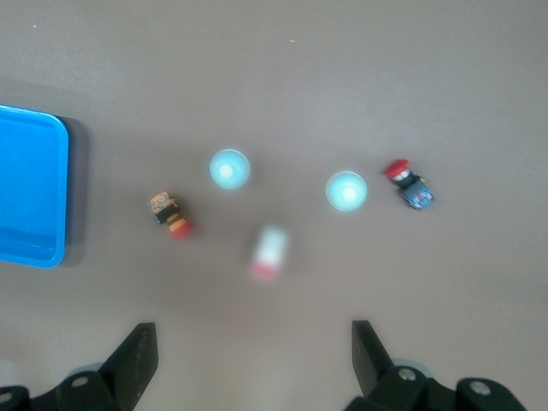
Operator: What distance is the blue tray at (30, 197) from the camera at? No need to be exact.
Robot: Roughly 570mm.
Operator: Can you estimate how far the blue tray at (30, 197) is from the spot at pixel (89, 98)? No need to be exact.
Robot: It comes to 205mm.
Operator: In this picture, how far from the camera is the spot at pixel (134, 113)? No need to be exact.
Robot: The spot at pixel (134, 113) sits about 532mm away.
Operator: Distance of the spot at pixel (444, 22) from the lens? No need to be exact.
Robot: Approximately 475mm.
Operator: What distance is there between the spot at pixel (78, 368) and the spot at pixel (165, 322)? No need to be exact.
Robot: 208mm or so.
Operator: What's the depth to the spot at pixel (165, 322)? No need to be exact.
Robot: 606mm, roughly.
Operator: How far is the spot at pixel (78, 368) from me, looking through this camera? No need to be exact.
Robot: Roughly 638mm from the viewpoint.
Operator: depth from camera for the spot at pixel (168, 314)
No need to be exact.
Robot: 601mm or so.
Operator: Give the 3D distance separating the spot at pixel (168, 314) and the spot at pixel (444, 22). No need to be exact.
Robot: About 653mm apart.
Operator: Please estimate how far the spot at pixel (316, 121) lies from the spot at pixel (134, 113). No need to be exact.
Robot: Estimated: 294mm.
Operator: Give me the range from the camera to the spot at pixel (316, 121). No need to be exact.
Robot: The camera is 517mm from the spot at pixel (316, 121).
